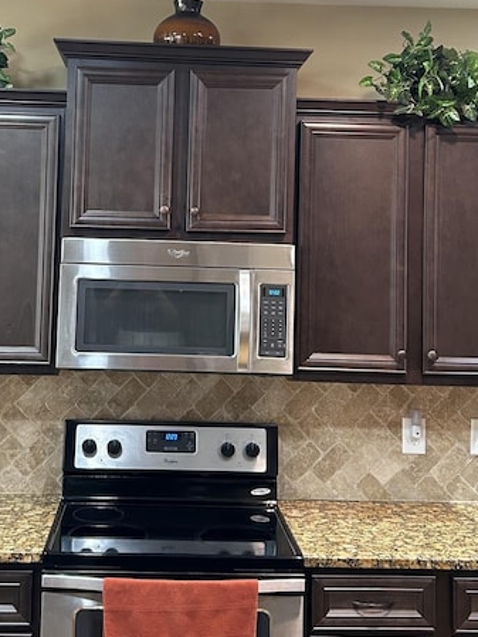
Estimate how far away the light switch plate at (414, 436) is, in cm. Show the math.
Edge pixels: (414, 411), (414, 456)
Actual size ≈ 15.3 cm
Apparent size = 456 − 411 = 45 px
Focal length ≈ 910 px
Distance = focal length × actual size ÷ apparent size = 910 × 15.3 ÷ 45 = 309.4 cm
